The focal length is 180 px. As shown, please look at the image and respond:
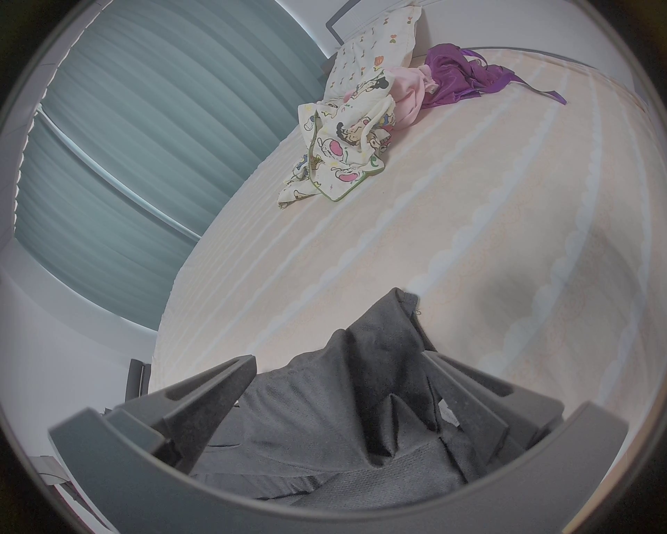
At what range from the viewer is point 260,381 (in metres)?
0.149

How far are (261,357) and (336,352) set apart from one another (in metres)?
0.130

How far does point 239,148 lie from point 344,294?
1484 mm

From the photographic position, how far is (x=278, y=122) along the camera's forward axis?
109.3 cm

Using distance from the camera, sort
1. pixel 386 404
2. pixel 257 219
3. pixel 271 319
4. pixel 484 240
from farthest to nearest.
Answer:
pixel 257 219 → pixel 271 319 → pixel 484 240 → pixel 386 404

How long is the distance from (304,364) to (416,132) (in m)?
0.343

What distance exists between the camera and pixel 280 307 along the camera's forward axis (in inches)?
8.49

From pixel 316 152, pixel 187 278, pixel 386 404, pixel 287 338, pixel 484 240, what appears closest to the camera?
pixel 386 404

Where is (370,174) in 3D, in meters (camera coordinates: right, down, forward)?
(0.053, -0.131, 0.234)

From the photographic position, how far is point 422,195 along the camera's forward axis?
0.553 ft

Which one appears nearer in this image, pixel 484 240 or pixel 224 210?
pixel 484 240

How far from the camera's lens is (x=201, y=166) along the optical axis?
3.434 ft

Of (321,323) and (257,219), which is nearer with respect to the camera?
(321,323)

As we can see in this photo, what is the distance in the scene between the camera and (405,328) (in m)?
0.112

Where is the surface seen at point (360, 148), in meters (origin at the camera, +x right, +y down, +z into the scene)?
(0.038, -0.165, 0.220)

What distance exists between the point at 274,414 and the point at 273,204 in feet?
1.347

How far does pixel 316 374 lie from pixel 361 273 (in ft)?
0.315

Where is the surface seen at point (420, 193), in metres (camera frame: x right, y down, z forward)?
(0.092, -0.078, 0.171)

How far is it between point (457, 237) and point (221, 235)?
2.450 feet

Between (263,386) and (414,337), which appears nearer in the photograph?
(414,337)

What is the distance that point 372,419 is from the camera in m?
0.088

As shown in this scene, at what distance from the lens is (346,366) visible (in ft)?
0.349

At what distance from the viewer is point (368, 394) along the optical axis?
3.85 inches
